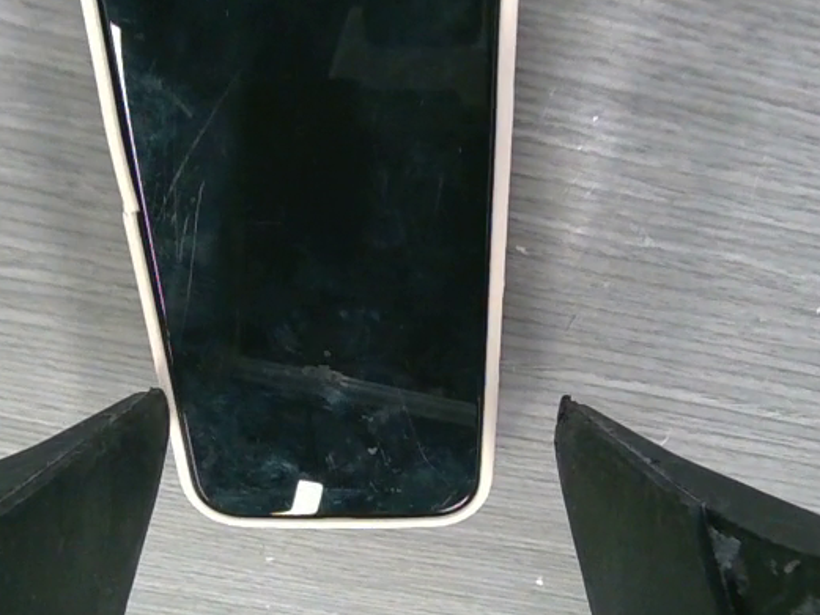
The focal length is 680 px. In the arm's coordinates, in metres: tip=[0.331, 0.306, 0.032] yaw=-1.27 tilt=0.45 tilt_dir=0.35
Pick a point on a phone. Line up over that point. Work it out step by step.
Phone: at (304, 74)
Going straight down, the gripper lands at: (357, 405)
Gap right in the image ~ -0.010 m
Gap up in the image ~ 0.070 m
Image right, in the arm's axes = (cos(yaw), sin(yaw)) = (cos(-1.27), sin(-1.27)) = (0.296, -0.955)
Image up, in the arm's axes = (-sin(yaw), cos(yaw)) = (0.955, 0.296)
Move = gap right * image right + gap up * image up = -0.010 * (0.296, -0.955) + 0.070 * (0.955, 0.296) = (0.064, 0.030) m
Target = tip + move = (0.331, 0.306) + (0.064, 0.030) = (0.395, 0.336) m
Distance to move = sqrt(0.064**2 + 0.030**2) = 0.071 m
Lined up before moving (within 0.02 m)? 0.071 >= 0.02, so no
